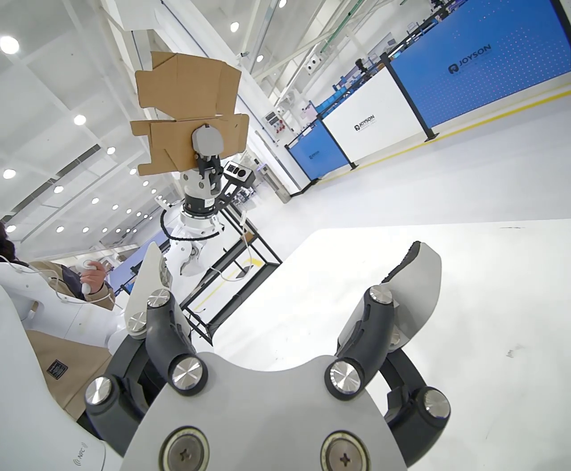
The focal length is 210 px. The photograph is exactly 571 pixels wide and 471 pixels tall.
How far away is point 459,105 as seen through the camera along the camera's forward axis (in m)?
2.01

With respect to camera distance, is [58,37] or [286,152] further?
[286,152]

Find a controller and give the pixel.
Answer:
(87,288)

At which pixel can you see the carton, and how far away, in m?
[187, 111], 0.304 m

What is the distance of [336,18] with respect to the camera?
162.86 inches

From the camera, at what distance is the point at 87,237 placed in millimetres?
4809

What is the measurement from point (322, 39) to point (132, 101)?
4.01 m

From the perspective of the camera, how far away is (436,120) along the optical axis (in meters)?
2.24

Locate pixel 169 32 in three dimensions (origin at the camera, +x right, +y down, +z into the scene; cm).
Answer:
(-129.5, -246.0, 257.6)

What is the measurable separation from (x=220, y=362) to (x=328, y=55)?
19.827ft

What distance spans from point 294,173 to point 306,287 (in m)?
3.50

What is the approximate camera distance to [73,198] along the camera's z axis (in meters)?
4.19

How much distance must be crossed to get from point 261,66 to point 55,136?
13.600 ft

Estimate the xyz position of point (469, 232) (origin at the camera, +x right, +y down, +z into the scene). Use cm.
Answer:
(36.0, 0.4, 38.3)

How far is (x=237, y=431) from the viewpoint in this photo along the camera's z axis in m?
0.05

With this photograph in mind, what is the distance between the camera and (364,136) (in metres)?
2.94

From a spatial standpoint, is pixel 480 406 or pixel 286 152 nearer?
pixel 480 406

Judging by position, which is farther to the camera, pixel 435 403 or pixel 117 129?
pixel 117 129

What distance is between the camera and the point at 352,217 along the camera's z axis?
2.32 m
